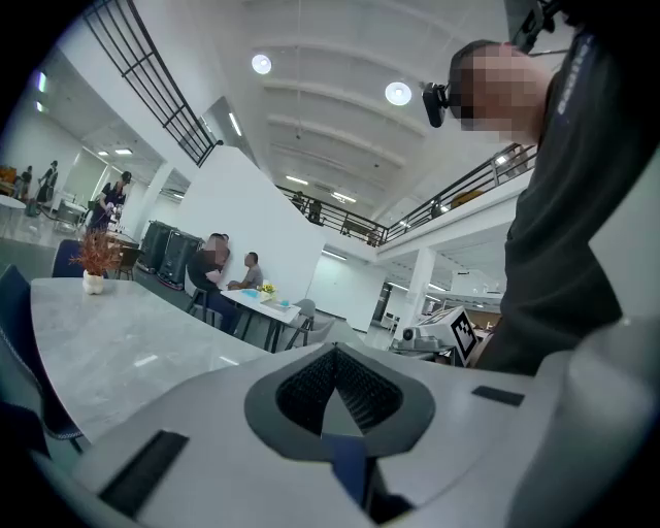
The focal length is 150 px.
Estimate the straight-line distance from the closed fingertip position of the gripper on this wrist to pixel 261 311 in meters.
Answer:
1.291

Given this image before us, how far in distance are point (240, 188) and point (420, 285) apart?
13.940ft

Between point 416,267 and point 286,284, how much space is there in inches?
99.77

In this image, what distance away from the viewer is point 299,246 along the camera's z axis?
125.96 inches

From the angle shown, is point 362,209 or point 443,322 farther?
point 362,209

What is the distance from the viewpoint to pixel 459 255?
2.776 metres

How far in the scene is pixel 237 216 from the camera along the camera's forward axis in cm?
300.2

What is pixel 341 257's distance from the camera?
5.841 metres

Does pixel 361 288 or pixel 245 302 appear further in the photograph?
pixel 361 288

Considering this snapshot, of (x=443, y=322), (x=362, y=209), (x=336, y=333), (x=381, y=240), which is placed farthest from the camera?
(x=362, y=209)

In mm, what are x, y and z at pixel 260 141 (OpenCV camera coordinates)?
(-2924, -5086, 5043)

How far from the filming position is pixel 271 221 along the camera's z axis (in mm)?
3121

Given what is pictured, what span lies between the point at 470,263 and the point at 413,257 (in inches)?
54.39

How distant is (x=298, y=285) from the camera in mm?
3136

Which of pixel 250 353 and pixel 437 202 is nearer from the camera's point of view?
pixel 250 353

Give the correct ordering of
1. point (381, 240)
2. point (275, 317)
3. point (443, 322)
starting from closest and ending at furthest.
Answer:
point (443, 322) < point (275, 317) < point (381, 240)

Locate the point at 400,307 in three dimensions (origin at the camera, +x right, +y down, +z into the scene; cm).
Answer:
(317.2, 195.2, 669.5)

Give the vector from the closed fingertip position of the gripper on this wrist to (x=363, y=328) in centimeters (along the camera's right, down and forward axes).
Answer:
(121.8, 238.3, 559.4)

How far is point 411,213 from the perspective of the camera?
3.750 meters

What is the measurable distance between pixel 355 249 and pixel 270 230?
2564 mm

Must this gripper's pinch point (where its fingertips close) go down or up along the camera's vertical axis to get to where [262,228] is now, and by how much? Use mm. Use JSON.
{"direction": "up", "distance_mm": 839}

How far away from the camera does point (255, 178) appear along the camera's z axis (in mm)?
3168

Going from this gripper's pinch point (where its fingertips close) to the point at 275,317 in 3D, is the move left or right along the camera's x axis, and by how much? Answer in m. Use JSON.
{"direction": "left", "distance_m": 0.476}

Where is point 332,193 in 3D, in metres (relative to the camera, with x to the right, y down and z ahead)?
(0.040, -3.640, 7.390)

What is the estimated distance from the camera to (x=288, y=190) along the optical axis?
16.262 ft

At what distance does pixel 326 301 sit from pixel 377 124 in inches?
248.23

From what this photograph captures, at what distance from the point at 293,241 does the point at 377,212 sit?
5.168 m
